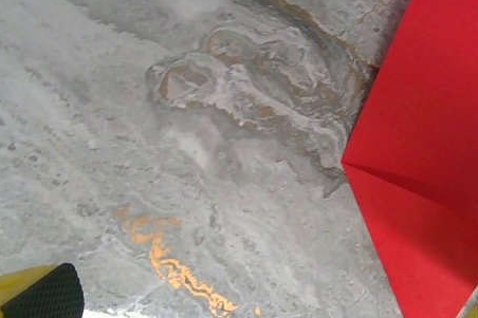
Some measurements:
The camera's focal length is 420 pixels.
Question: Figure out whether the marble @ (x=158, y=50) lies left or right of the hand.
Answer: left

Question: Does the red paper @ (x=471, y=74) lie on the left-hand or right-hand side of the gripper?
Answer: right

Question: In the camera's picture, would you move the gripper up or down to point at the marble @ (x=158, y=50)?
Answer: up

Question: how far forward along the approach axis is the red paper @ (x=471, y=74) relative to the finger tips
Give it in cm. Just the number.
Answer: 13.5

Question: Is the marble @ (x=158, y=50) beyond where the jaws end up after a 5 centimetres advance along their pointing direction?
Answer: Yes.

